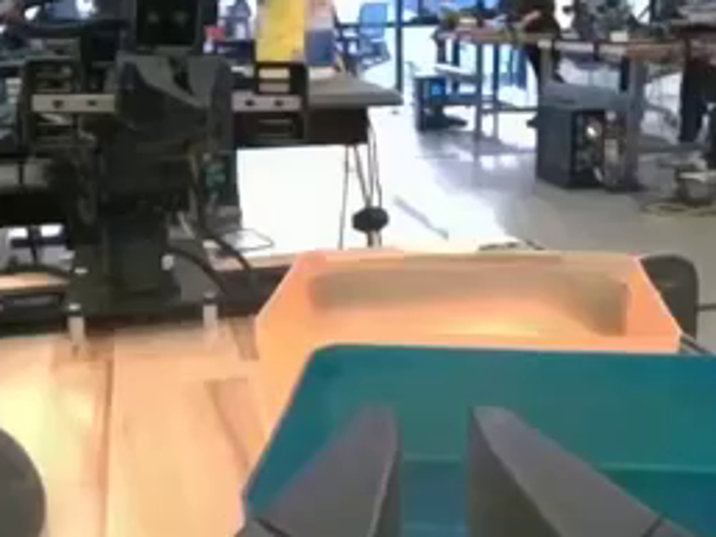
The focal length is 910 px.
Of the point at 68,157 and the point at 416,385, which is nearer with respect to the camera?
the point at 416,385

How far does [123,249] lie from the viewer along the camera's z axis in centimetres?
73.4

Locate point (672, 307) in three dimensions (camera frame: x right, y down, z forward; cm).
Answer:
(26.0, 3.2, 74.3)

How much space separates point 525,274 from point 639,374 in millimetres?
261

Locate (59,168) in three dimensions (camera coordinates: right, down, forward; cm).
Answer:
(-24.2, -8.1, 73.5)

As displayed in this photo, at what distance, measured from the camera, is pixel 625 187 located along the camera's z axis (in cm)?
458.7

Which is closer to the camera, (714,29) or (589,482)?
(589,482)

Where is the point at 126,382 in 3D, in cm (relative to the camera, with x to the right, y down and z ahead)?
(-16.2, 8.0, 63.1)

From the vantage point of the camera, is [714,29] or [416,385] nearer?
[416,385]

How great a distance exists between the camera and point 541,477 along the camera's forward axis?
0.08m

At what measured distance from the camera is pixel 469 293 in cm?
74.3

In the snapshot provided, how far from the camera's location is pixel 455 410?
0.50 m

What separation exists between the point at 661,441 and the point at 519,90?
486.9 centimetres

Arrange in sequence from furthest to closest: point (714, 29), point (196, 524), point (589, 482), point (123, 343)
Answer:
point (714, 29), point (123, 343), point (196, 524), point (589, 482)

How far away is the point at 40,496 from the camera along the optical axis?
452mm

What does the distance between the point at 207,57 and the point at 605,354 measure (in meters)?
0.30

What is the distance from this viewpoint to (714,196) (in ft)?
13.84

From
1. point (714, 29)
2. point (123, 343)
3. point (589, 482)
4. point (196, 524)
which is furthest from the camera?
point (714, 29)

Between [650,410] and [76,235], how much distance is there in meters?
0.52

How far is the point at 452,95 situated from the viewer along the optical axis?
5.19m

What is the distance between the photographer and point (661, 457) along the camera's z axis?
487 millimetres

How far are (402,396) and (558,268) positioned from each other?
0.27 meters

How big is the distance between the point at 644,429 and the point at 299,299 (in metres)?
0.28
